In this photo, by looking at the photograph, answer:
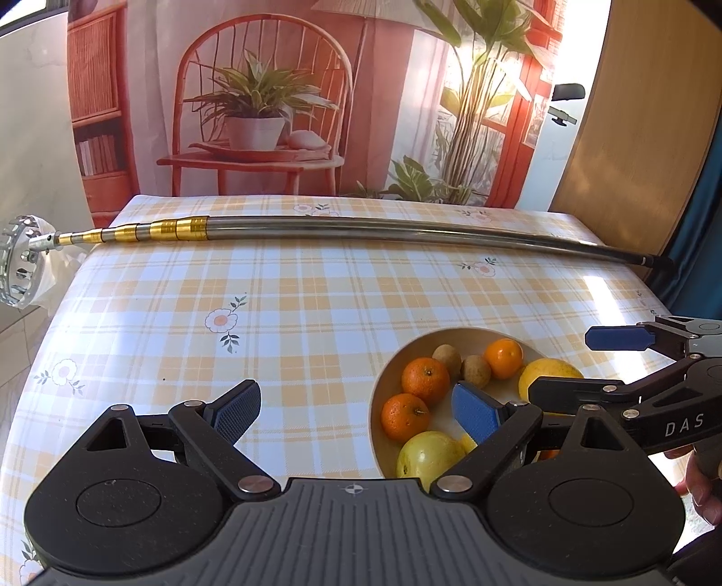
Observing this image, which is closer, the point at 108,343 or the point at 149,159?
the point at 108,343

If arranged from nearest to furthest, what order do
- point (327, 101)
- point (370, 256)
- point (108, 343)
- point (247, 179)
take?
point (108, 343), point (370, 256), point (327, 101), point (247, 179)

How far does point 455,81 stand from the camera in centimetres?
63.6

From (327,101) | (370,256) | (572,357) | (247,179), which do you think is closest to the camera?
(572,357)

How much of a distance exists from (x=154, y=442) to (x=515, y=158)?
949mm

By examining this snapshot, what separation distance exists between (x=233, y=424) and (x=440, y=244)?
39.3 centimetres

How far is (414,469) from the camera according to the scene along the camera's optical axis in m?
0.174

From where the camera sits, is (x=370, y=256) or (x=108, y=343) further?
(x=370, y=256)

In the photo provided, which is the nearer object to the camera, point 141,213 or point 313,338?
point 313,338

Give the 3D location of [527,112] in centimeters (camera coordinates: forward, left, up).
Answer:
(68.2, -44.7, 49.3)

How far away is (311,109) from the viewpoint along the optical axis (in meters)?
0.677

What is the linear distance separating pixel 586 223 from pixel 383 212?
0.549 meters

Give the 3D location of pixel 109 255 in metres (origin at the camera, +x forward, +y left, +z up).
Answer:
(0.345, 0.312, 0.062)

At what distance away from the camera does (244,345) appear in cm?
28.0

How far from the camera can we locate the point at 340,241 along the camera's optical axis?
41.6 cm

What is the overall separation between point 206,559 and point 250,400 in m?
0.090

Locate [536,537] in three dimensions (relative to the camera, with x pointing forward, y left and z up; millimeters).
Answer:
(40, -31, -39)

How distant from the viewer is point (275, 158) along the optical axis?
0.750 meters

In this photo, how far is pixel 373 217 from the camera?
48.6 centimetres

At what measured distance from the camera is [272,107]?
2.165 feet

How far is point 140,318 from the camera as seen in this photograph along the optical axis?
282 mm

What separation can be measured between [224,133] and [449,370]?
73.8 centimetres

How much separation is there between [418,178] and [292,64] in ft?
1.393
